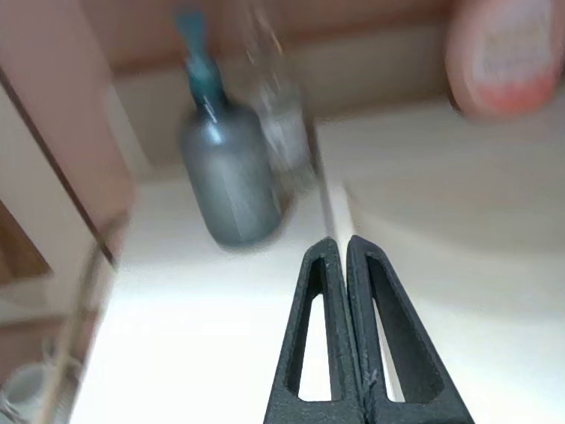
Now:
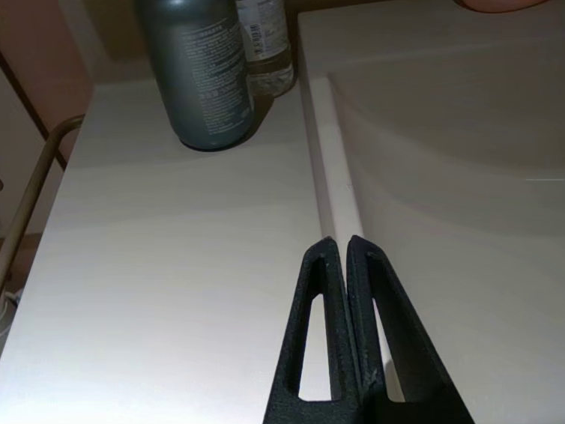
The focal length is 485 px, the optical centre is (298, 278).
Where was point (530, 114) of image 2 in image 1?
[528, 206]
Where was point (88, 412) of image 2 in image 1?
out of view
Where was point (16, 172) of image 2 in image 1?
[65, 260]
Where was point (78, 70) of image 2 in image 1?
[122, 173]
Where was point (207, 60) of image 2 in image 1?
[239, 179]
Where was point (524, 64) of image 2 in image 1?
[519, 165]
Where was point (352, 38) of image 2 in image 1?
[364, 147]
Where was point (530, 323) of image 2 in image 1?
[537, 406]
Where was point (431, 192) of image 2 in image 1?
[441, 281]
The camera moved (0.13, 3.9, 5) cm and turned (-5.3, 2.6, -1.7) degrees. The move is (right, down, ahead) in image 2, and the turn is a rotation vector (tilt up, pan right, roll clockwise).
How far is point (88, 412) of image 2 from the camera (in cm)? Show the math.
In image 1: out of view, so can't triangulate
Depth ~ 28.4 cm
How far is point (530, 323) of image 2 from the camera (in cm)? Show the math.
In image 1: (537, 406)
Lens distortion: small
Corrected for the turn = (537, 406) rotated by (5.3, -2.6, 1.7) degrees = (503, 363)
Disparity in y = 363 - 323 = 40 px
Pixels from centre = 363 - 278 = 85 px
Depth = (focal length * move down - pixels from centre * move ahead) / disparity = (485 * 3.9 - 85 * 5) / 40 = (1891.5 - 425) / 40 = 1466.5 / 40 = 36.7 cm
